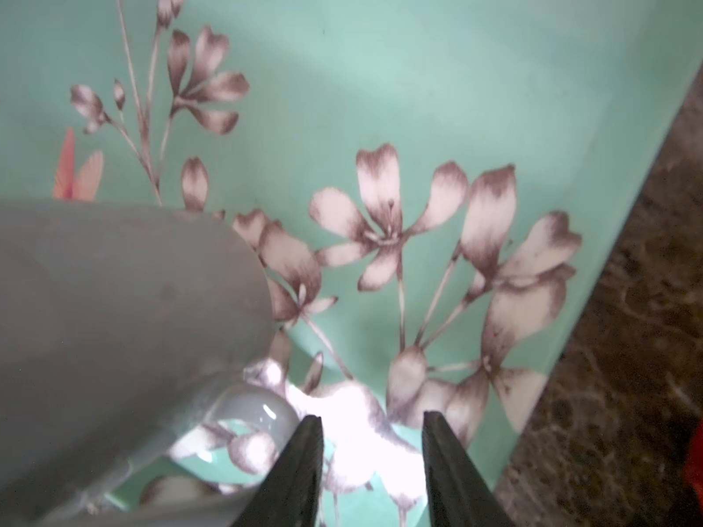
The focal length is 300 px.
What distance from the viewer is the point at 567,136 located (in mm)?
94

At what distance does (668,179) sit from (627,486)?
0.102 metres

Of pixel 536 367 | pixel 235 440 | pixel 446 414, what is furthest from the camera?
pixel 235 440

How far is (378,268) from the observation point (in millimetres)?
113

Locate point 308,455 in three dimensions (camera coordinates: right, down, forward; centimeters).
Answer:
(-1.1, 4.7, 7.8)

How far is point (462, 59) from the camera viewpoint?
10.0cm

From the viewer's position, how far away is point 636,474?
0.098 meters

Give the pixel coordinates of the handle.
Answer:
[252,411]

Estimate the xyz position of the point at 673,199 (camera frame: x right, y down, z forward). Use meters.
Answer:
(0.108, -0.020, 0.090)

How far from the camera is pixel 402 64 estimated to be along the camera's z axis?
0.105 m

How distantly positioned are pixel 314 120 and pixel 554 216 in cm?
9.3

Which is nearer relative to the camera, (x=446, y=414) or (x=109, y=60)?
(x=446, y=414)

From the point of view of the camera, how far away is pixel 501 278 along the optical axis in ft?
0.335

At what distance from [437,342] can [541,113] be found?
83 mm

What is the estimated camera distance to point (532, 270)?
99 millimetres

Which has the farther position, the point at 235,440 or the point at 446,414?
the point at 235,440

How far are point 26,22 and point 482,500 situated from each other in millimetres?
248

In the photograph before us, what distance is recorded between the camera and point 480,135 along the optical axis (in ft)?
0.330
